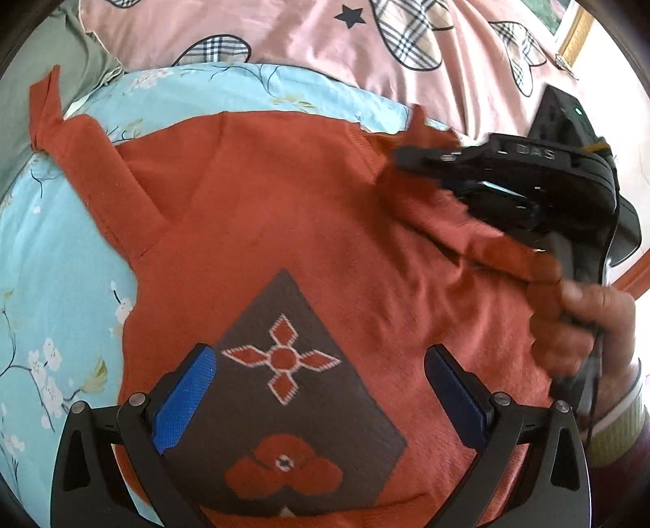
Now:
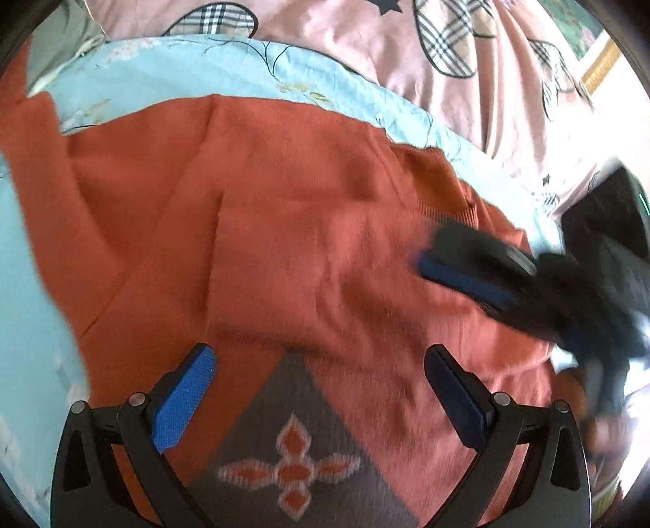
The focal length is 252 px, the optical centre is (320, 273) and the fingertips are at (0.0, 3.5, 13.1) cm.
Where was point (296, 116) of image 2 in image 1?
[287, 122]
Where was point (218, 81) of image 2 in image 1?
[224, 100]
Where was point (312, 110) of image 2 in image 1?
[299, 116]
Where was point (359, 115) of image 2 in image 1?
[339, 114]
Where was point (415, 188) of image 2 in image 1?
[387, 166]
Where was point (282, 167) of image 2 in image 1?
[277, 161]
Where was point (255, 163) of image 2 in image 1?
[257, 161]
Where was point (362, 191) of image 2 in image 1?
[342, 173]
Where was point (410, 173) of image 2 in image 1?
[383, 154]
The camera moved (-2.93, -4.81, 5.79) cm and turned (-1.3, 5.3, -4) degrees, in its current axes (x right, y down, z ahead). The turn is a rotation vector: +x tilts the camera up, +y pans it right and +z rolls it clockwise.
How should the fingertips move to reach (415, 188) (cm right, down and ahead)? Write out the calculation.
In image 1: (387, 166)
Lens distortion: small
With the camera's turn undone = (387, 166) rotated by (1.3, -5.3, 4) degrees = (370, 166)
Shift in x = 370 - 415 = -45 px
Pixels from centre = 370 - 320 = 50 px
Depth = (focal length * move right - pixels from centre * move ahead) / shift = (252 * (-2.93) - 50 * 5.79) / (-45) = (-738.36 - 289.5) / (-45) = -1027.86 / (-45) = 22.8 cm
Right of the camera ~ 9.6 cm
Down from the camera ~ -8.5 cm
Offset = (right, down, depth) - fingertips = (9.6, -8.5, 22.8) - (0.0, 3.5, 13.1) = (9.6, -12.0, 9.7) cm
Would the fingertips close on that exact spot? no
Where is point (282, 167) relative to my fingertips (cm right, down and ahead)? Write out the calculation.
In image 1: (277, 161)
Lens distortion: too large to triangulate
Depth by eye ~ 16.7 cm
Right of the camera ~ -2.7 cm
Down from the camera ~ -7.5 cm
Offset = (right, down, depth) - fingertips = (-2.7, -7.5, 16.7) - (0.0, 3.5, 13.1) = (-2.7, -11.0, 3.6) cm
Would the fingertips close on that exact spot? no
